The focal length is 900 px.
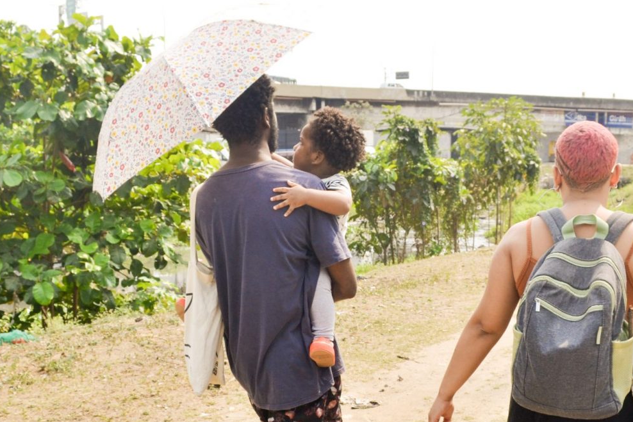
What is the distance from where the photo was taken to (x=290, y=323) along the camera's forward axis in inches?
109

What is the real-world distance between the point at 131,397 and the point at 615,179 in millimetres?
4091

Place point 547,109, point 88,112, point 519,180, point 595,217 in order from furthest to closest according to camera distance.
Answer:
point 547,109
point 519,180
point 88,112
point 595,217

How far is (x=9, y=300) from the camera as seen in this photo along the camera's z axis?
8030 mm

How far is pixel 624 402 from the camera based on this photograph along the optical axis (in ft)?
7.55

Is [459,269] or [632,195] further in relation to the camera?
[632,195]

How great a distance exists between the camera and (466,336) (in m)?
2.59

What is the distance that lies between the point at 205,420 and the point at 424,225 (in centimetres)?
969

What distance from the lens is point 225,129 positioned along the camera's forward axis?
9.32ft

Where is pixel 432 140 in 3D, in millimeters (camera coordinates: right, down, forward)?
(1904, -1155, 14792)

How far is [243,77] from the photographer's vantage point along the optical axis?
9.03 ft

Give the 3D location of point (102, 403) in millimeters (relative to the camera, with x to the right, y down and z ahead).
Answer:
(-1322, 1195, 5684)

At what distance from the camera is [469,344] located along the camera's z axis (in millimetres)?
2561

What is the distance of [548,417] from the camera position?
2374 millimetres

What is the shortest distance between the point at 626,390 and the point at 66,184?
6.72 metres

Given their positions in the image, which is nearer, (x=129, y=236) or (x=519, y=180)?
(x=129, y=236)

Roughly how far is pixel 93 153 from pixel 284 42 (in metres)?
5.96

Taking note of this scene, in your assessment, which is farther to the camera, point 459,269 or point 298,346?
point 459,269

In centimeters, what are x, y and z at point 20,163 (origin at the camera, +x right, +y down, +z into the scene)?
(-258, -41, 826)

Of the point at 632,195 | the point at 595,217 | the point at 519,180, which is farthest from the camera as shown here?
the point at 632,195

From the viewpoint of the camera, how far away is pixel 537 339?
7.39ft

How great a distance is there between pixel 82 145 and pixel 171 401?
3.40 metres

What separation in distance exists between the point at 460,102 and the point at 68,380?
47.6 metres
